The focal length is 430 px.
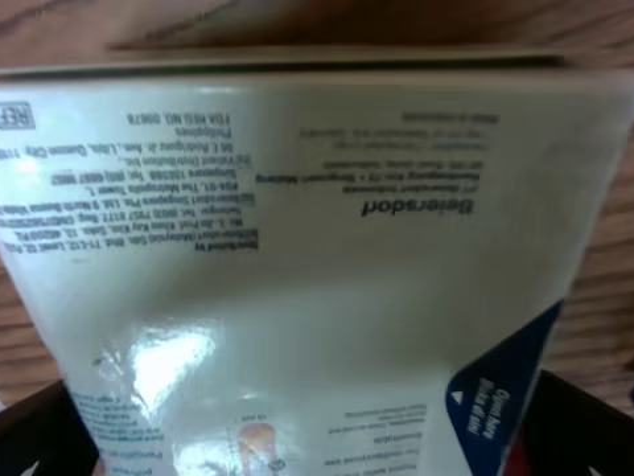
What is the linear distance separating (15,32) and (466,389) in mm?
106

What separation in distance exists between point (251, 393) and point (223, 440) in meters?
0.012

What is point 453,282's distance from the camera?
0.197 ft

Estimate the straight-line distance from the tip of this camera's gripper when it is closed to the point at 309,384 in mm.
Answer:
30

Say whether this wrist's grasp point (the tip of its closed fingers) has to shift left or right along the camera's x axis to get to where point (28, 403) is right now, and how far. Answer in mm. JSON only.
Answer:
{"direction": "left", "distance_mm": 48}

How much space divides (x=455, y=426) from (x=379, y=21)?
73 millimetres

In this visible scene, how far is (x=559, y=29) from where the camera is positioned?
0.257 feet

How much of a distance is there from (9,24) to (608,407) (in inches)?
5.10

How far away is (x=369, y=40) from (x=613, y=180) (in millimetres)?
60

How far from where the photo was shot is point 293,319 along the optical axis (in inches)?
2.43

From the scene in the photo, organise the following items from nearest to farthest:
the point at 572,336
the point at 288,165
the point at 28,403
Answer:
1. the point at 288,165
2. the point at 28,403
3. the point at 572,336

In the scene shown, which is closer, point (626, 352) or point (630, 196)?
point (630, 196)

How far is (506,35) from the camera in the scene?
0.079 meters

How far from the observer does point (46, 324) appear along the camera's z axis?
60mm

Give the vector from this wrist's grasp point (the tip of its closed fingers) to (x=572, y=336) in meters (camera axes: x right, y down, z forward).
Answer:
(0.069, -0.009, 0.017)

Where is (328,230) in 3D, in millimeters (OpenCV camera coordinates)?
(1, -1, 56)

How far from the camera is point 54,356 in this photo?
64 millimetres

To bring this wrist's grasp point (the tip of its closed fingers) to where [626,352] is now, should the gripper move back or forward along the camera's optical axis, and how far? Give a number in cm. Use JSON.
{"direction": "forward", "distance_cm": 1.9}

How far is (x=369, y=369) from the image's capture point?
6.7 cm

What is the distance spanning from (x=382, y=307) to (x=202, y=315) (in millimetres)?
26

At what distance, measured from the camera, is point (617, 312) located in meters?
0.108

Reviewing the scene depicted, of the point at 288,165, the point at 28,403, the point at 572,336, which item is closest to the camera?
the point at 288,165

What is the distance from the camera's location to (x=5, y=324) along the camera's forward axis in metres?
0.118

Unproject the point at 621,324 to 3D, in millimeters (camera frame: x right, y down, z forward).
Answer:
(77, 22, 109)

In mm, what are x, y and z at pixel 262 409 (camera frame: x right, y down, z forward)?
(-9, 28, 69)

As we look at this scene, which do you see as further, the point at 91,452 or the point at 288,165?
the point at 91,452
